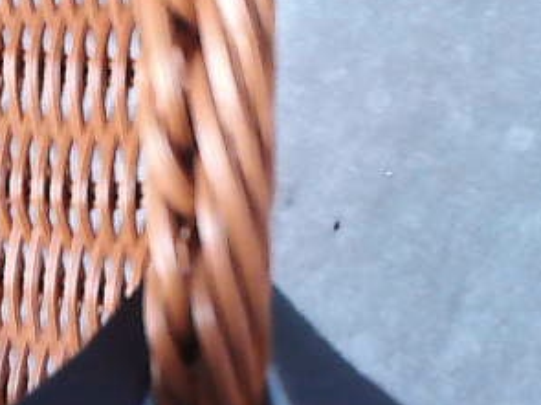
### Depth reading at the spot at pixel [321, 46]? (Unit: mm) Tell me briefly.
Maybe 381 millimetres.

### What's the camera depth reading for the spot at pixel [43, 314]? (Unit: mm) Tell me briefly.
About 176 millimetres from the camera.

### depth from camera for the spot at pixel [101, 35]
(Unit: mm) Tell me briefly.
Roughly 167 millimetres.

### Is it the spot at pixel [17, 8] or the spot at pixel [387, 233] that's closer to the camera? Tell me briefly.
The spot at pixel [17, 8] is the nearer one.

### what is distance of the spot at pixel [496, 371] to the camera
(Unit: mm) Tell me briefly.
337 millimetres or so.

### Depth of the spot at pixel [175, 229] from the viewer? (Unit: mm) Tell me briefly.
Approximately 90 millimetres.

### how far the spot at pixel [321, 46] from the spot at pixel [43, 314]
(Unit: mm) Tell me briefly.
Estimated: 238 millimetres.

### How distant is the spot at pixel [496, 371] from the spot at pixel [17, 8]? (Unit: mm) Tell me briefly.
I get 241 millimetres.

